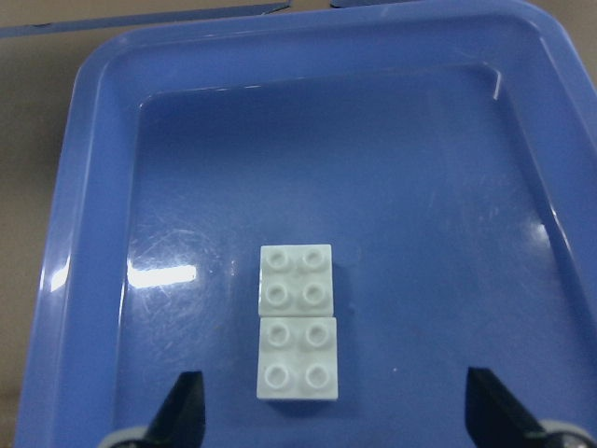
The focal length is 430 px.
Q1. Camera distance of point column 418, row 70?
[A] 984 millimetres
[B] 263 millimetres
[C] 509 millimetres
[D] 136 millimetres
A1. [B] 263 millimetres

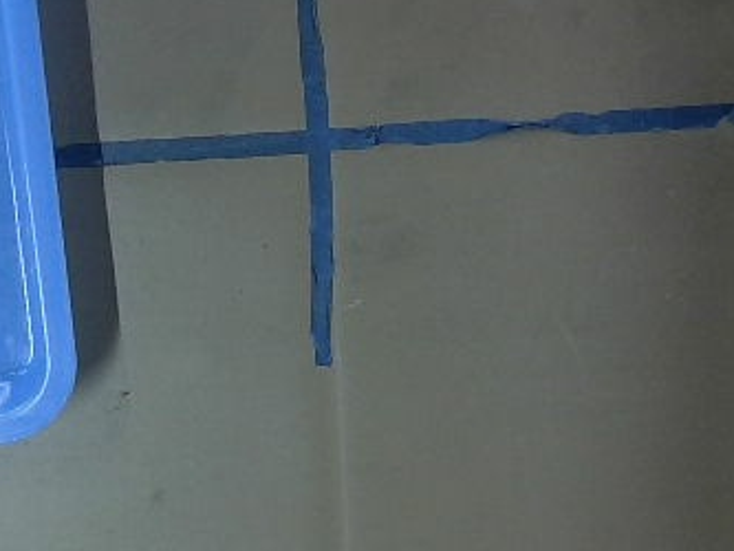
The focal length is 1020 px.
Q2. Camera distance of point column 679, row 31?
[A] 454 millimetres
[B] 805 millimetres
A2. [A] 454 millimetres

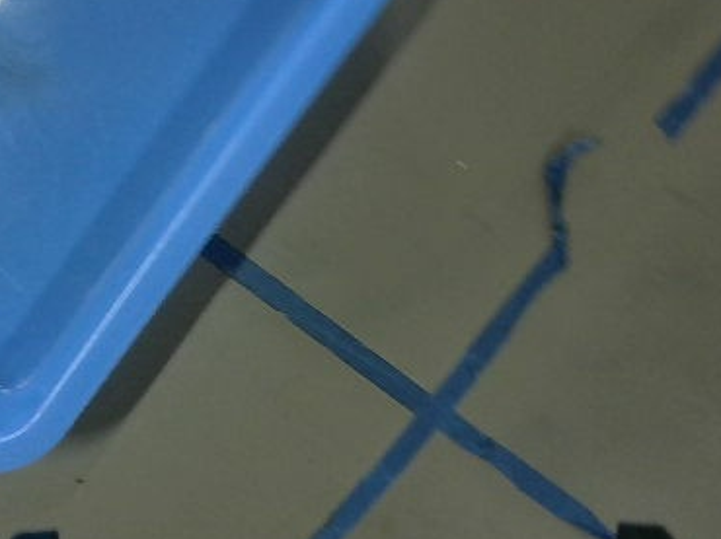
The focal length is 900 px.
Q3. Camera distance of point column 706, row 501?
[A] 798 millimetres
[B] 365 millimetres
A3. [B] 365 millimetres

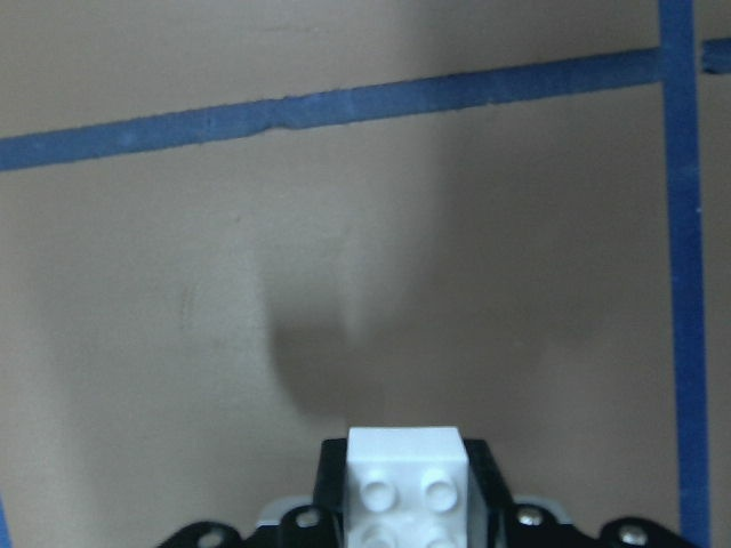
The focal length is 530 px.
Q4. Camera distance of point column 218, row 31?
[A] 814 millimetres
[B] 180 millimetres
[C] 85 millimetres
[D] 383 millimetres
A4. [B] 180 millimetres

